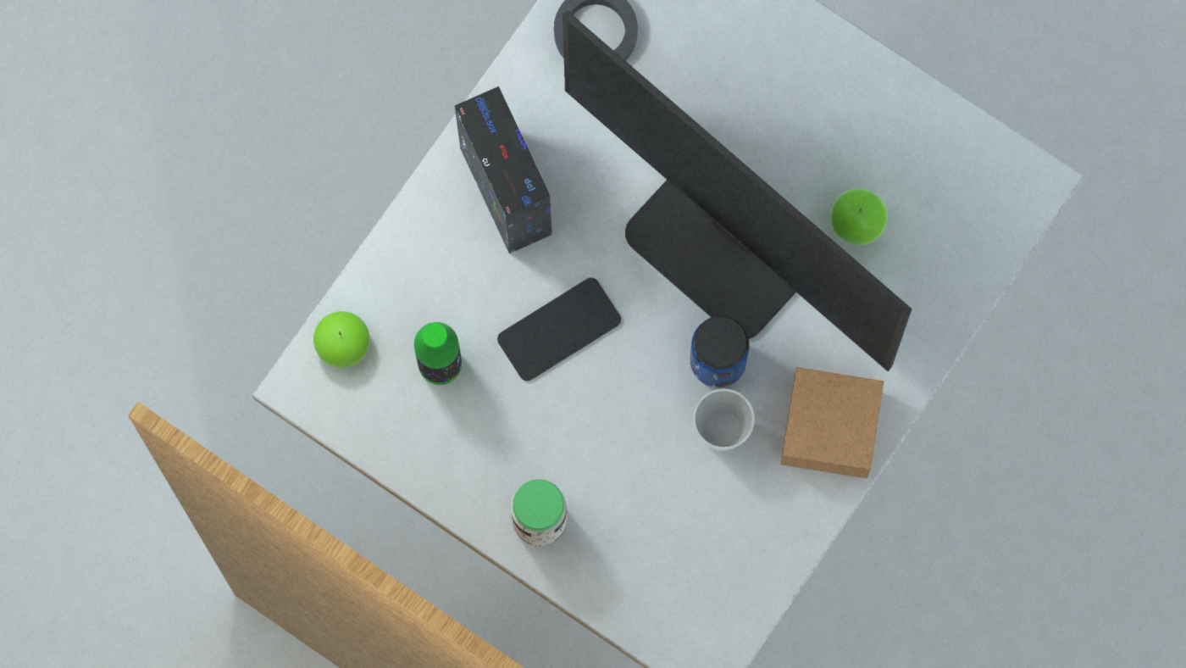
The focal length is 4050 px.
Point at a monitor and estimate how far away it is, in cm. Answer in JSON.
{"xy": [724, 214], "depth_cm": 502.0}
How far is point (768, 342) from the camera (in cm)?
514.4
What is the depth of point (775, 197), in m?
4.75
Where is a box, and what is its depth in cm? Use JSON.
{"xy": [504, 169], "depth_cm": 497.8}
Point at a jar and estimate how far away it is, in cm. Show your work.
Location: (539, 512)
Endpoints: (511, 512), (566, 512)
Size in pixels = 566 - 511 = 55 px
Real size: about 6.8 cm
Distance from the camera = focal length * real size / size in pixels = 4050 * 6.8 / 55 = 500.7 cm
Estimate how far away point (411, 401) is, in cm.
512.9
